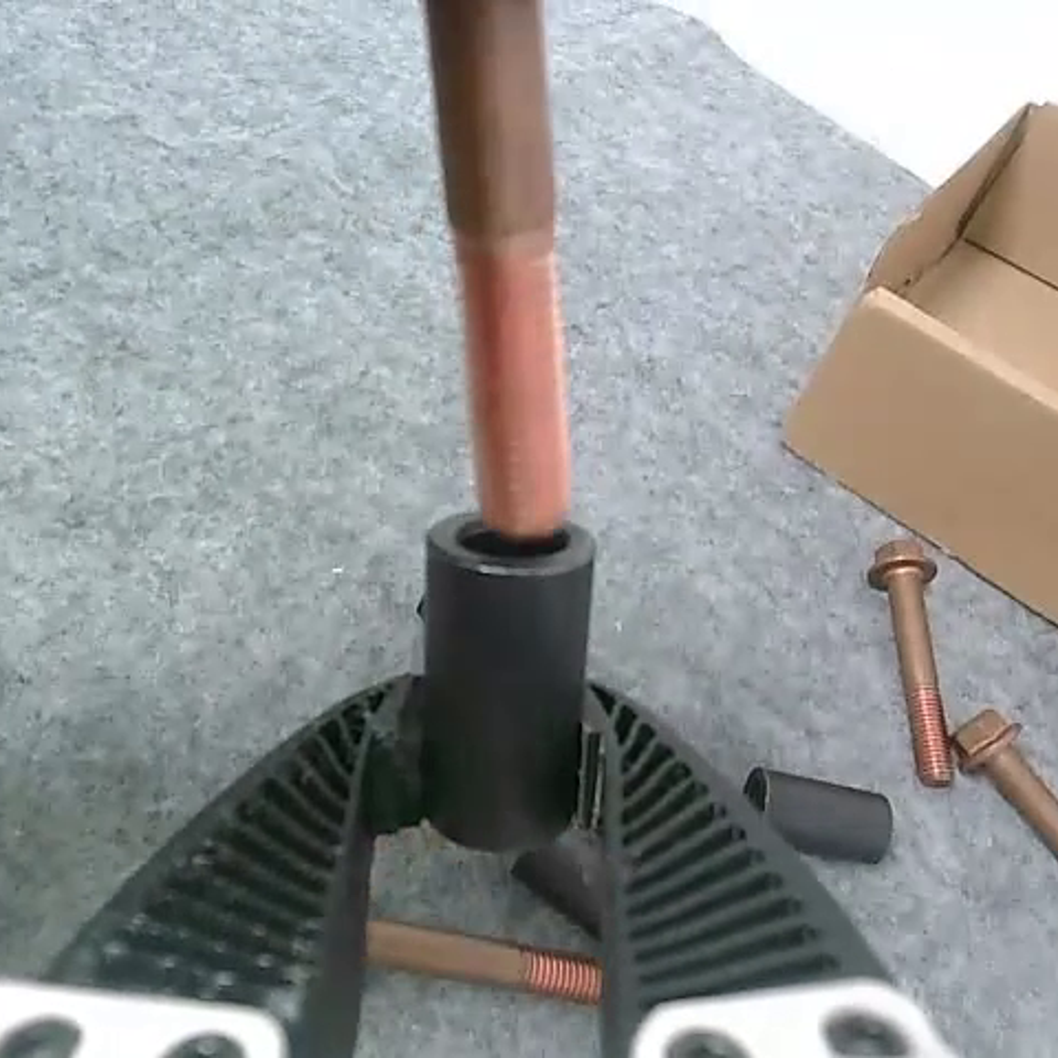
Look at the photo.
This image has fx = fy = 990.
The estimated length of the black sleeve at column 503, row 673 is 3.9 centimetres.
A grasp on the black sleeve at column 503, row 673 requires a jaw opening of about 2.0 centimetres.
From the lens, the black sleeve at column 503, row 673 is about 11.5 centimetres away.
